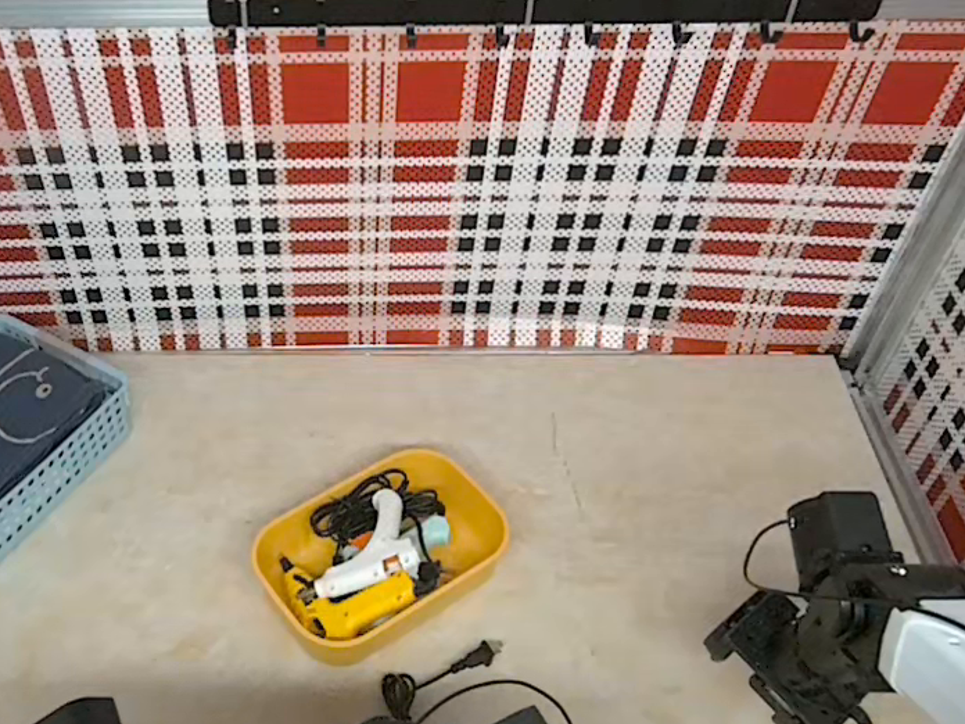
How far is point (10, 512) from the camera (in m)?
1.021
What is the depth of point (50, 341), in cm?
116.5
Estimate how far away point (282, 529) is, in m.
1.010
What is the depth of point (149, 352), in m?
1.290
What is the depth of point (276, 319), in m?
1.273
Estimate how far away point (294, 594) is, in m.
0.995
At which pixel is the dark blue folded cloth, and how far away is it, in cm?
(9, 398), 109.3 cm
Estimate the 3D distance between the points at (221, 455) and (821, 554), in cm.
65.9
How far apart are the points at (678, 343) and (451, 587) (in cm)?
52.1
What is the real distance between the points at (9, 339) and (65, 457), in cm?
19.8
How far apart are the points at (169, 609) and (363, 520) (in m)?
0.217
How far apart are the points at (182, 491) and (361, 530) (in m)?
0.215
